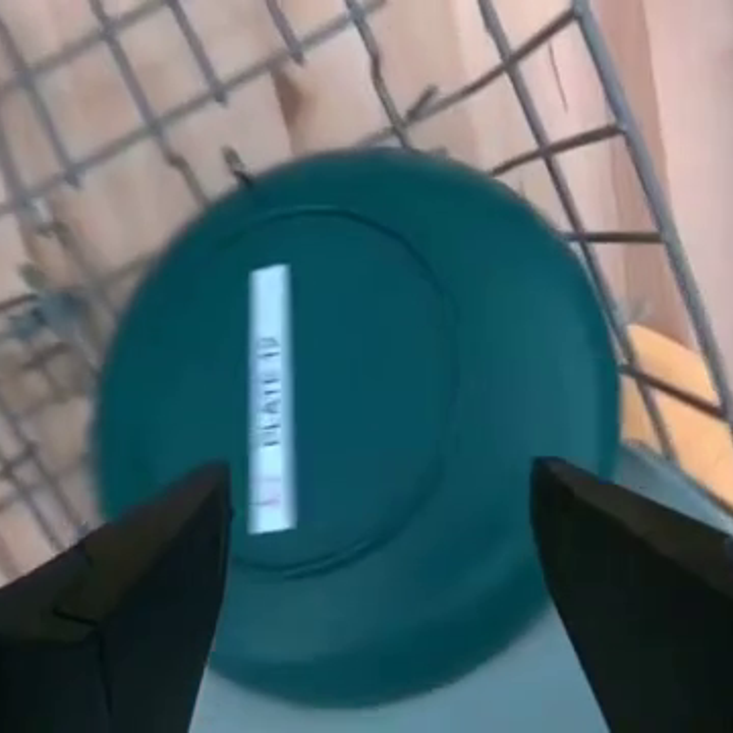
How far would the fingers have to move in a straight line to touch the plate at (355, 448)? I need it in millimetres. Answer in a sentence.
It measures 83 mm.

